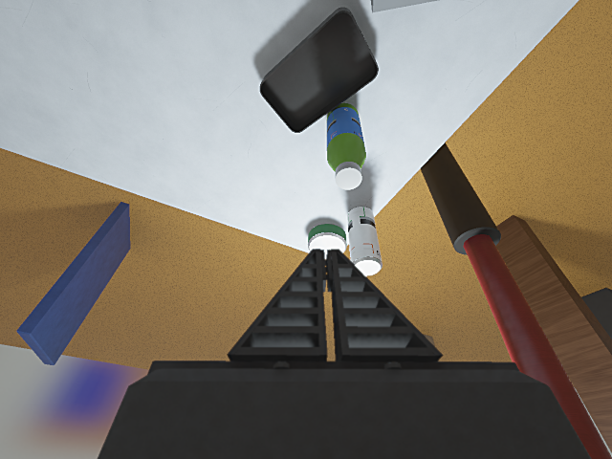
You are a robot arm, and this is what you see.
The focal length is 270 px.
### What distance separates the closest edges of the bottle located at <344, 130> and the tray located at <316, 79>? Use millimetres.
6 mm

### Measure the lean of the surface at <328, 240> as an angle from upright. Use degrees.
89 deg

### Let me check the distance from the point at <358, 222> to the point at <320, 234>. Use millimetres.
88 mm

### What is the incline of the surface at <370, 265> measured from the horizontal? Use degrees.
1 deg

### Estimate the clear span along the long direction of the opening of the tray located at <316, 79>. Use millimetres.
139 mm

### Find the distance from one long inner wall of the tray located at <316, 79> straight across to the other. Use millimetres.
82 mm

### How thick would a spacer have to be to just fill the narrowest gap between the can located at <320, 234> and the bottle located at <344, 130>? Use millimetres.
198 mm

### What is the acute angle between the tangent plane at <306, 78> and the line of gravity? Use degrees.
90 deg

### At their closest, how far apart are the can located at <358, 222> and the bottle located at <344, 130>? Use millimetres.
154 mm

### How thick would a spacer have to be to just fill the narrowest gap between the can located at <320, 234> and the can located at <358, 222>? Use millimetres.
24 mm

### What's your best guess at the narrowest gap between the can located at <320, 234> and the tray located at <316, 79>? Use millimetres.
218 mm

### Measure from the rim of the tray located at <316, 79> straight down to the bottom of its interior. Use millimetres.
24 mm

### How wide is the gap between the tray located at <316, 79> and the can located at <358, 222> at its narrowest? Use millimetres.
195 mm

